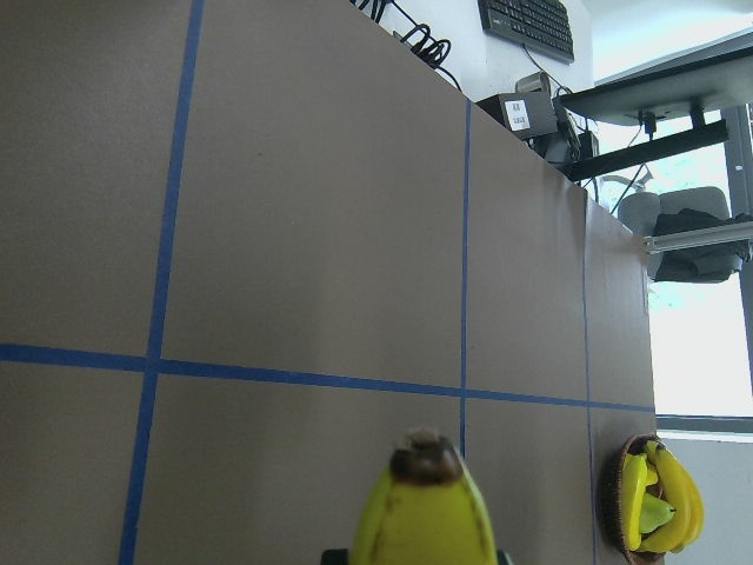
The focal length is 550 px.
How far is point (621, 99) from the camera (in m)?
0.948
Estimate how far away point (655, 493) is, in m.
0.967
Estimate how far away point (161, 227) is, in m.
0.394
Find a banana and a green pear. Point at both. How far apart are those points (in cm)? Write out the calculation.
Banana: pixel (425, 514), depth ≈ 11.6 cm
Green pear: pixel (657, 511), depth ≈ 93.3 cm
Difference in the image plane ≈ 58.0 cm
Depth difference = 93.3 - 11.6 = 81.7 cm
Total distance = √(difference in the image plane² + depth difference²) = √(58.0² + 81.7²) = 100.2 cm
